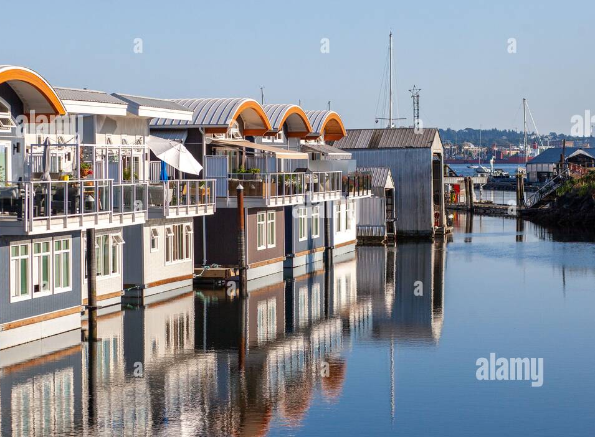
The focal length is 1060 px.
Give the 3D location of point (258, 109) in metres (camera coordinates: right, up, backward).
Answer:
(-1.72, 4.84, -47.59)

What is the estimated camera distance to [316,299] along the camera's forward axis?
41227 millimetres

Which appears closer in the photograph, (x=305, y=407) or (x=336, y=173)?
(x=305, y=407)

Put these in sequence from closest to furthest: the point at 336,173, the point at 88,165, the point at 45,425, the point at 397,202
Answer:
the point at 45,425 → the point at 88,165 → the point at 336,173 → the point at 397,202

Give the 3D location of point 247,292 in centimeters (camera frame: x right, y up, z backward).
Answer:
(-197, -290, -4152)

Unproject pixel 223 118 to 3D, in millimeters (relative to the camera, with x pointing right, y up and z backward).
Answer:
(-3011, 4064, -43455)

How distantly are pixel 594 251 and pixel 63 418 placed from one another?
154 feet

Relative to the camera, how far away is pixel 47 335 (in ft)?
96.8

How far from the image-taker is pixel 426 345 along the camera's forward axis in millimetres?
30913

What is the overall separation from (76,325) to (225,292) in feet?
36.4

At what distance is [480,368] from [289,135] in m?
30.0

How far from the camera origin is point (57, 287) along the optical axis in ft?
98.5

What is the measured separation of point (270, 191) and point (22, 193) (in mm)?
18974

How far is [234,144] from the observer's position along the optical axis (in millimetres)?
44679

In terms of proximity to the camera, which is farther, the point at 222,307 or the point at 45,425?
the point at 222,307

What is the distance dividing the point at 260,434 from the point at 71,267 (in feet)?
40.0

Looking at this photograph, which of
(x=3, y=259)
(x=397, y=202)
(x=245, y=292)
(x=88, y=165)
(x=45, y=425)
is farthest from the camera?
(x=397, y=202)

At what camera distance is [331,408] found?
22.7m

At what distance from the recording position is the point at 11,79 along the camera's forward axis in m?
29.4

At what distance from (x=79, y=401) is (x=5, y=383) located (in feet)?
7.38

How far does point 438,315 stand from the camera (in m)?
37.2

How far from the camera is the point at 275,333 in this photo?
32785 millimetres

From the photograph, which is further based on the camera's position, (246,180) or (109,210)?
(246,180)
